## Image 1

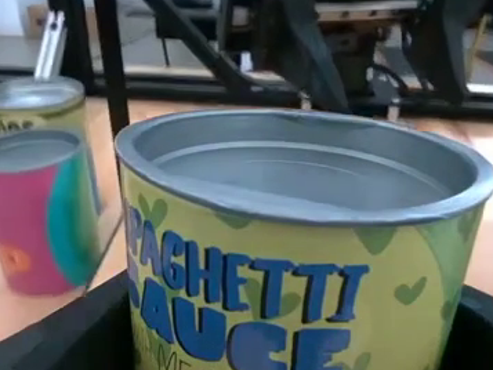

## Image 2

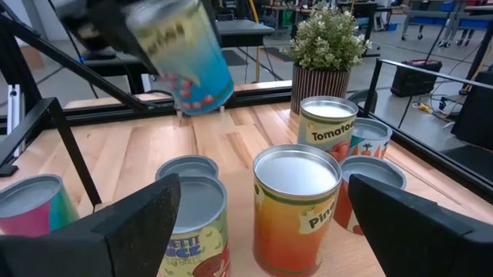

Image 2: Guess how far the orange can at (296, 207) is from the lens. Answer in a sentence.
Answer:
The orange can at (296, 207) appears at a camera distance of 0.172 metres.
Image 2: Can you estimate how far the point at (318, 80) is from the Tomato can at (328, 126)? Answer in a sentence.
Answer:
A string stretched from the Tomato can at (328, 126) to the point at (318, 80) would measure 0.296 metres.
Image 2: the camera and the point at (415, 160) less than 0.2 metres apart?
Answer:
no
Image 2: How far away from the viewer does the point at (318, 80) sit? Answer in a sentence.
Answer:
The z-distance from the camera to the point at (318, 80) is 0.541 metres.
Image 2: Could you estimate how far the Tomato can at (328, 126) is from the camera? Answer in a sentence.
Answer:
Relative to the camera, the Tomato can at (328, 126) sits at a depth of 0.276 metres.
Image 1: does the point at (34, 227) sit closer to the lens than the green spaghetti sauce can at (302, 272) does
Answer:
no
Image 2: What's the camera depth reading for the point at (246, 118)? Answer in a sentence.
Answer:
The point at (246, 118) has a depth from the camera of 0.603 metres.
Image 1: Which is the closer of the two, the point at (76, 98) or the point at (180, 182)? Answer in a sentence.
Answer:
Between the point at (76, 98) and the point at (180, 182), the one that comes first in depth is the point at (180, 182).
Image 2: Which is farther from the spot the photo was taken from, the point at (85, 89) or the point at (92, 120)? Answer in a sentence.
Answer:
Ranking the point at (85, 89) and the point at (92, 120) by depth, the farther comes out as the point at (85, 89).
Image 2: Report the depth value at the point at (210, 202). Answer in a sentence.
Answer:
From the lens, the point at (210, 202) is about 0.192 metres away.
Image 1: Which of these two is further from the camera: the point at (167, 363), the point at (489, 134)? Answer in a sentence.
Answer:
Between the point at (167, 363) and the point at (489, 134), the more distant from the lens is the point at (489, 134).
